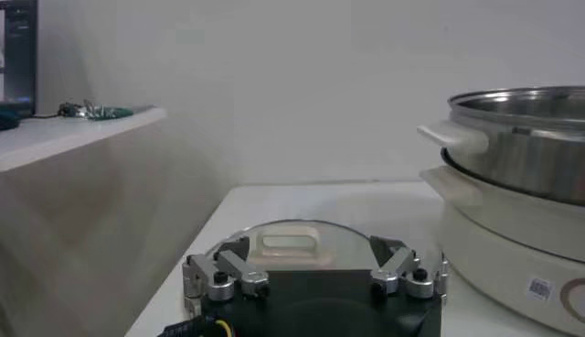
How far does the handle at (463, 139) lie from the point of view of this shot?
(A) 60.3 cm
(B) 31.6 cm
B
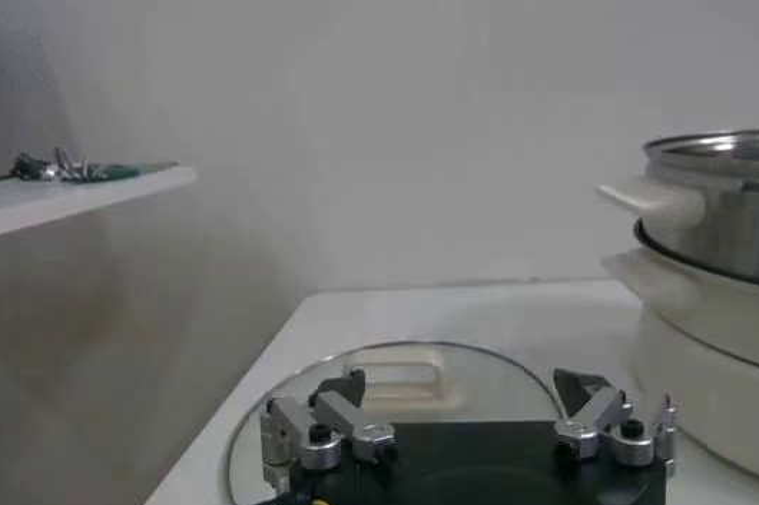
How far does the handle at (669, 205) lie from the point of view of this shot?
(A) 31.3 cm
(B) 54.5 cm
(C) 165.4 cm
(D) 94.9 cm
A
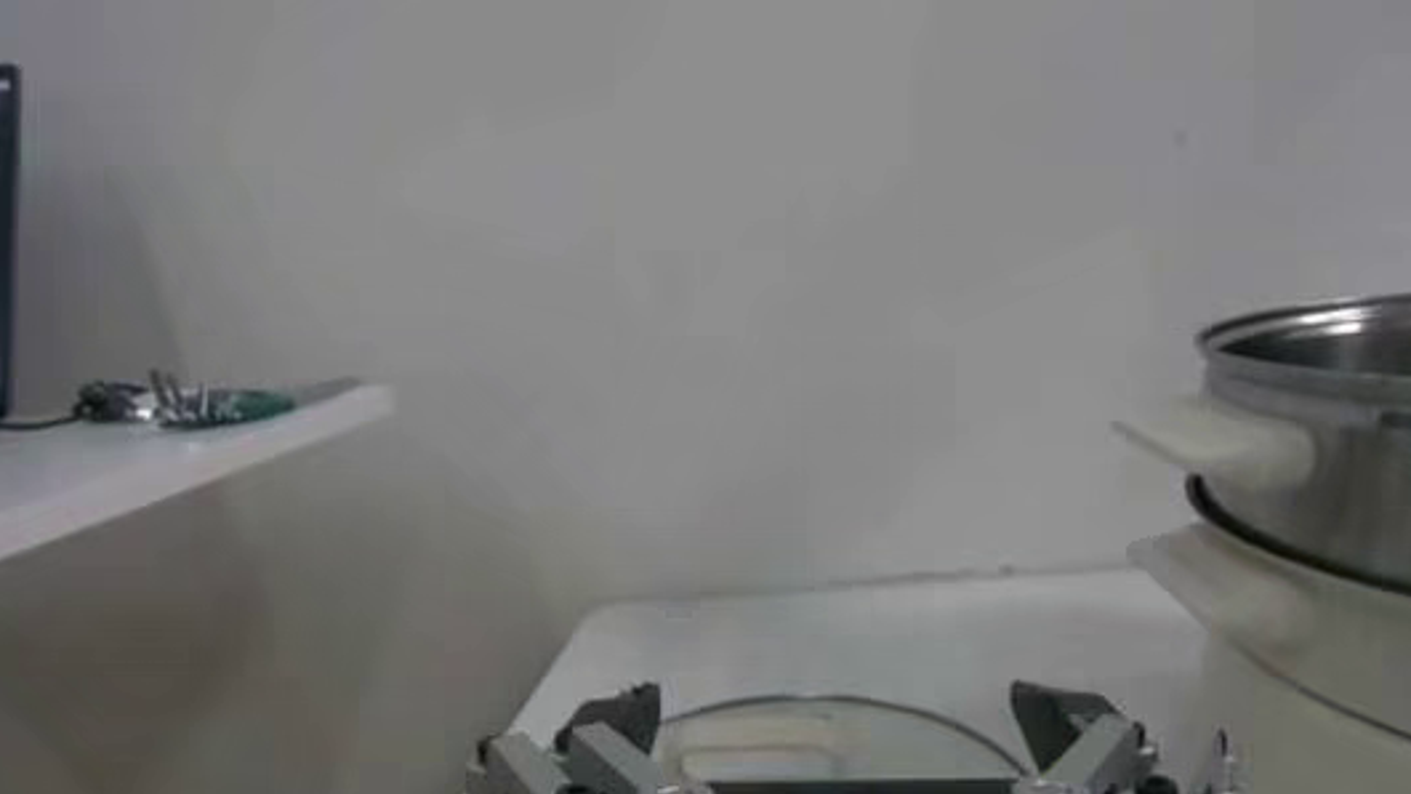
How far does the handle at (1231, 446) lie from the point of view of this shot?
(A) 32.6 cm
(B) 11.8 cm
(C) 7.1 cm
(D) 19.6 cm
A
